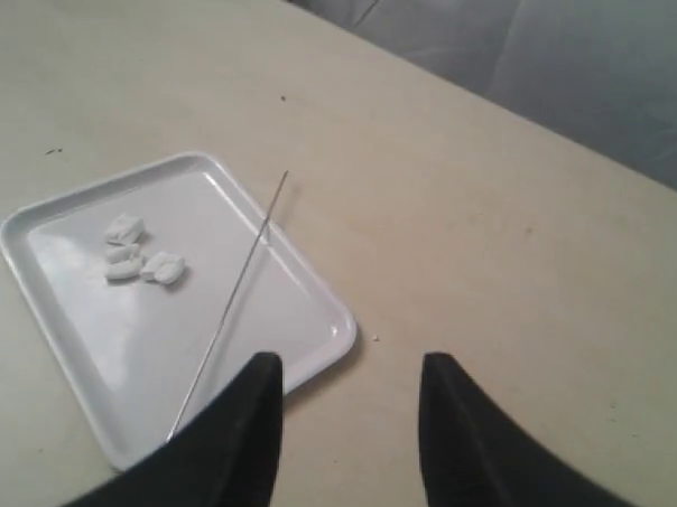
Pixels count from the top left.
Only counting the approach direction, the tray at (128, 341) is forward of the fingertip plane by 0.256 m.
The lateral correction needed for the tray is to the left.
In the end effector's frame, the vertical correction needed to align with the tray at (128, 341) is 0.136 m down.
